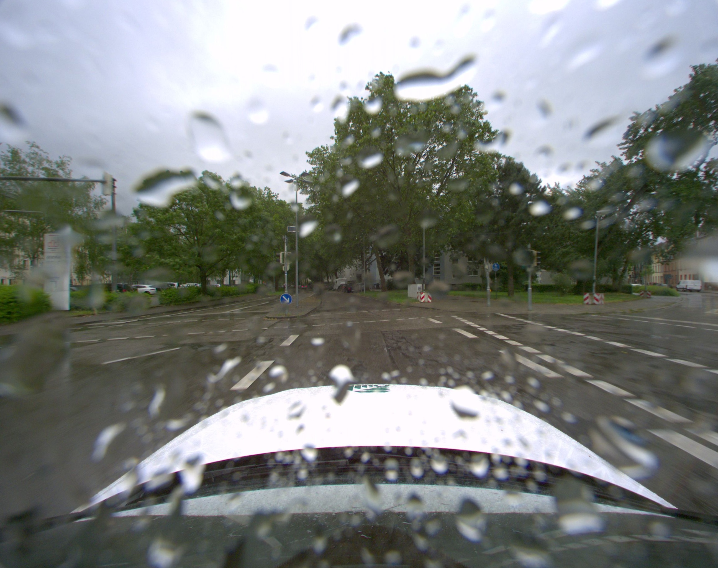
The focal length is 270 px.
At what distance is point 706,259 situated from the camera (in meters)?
55.2

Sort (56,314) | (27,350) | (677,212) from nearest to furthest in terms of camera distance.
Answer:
(27,350), (56,314), (677,212)

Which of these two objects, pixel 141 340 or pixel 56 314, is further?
pixel 56 314

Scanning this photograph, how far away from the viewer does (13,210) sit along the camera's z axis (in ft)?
52.9

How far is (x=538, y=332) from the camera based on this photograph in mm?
7850

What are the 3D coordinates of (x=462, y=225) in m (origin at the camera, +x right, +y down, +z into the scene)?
(7.29, -4.14, 19.86)

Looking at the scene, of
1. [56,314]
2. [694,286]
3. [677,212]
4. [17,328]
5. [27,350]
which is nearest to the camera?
[17,328]

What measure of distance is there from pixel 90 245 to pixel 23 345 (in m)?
20.9

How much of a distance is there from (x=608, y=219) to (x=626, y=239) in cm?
443

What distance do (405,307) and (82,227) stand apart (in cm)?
3034

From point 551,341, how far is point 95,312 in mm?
21339

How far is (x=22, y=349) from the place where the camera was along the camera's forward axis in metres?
11.7

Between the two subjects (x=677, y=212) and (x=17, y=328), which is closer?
(x=17, y=328)

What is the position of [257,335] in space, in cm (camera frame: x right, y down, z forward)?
(-525, 258, 1327)

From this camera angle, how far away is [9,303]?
1151 cm

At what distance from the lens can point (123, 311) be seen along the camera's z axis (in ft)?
54.6

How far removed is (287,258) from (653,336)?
5574 cm

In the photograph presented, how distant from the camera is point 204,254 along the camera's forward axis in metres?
26.7

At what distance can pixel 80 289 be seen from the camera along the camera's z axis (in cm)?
1565

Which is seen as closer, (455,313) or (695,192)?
(455,313)

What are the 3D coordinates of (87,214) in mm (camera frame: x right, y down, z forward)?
(-27545, -6672, 26711)

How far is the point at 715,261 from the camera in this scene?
52107mm

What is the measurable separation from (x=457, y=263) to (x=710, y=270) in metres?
50.4
